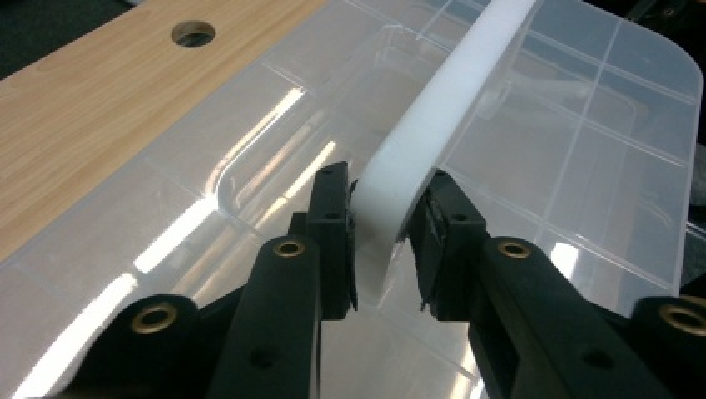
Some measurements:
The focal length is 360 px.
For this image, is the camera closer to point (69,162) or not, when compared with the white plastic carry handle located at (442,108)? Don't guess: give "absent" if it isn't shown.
No
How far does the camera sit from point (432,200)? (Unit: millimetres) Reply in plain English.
Point (432,200) sits about 93 mm away.
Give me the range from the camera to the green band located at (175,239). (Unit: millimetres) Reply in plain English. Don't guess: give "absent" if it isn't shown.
absent
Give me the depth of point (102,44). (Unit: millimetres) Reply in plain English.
That's 393 mm.
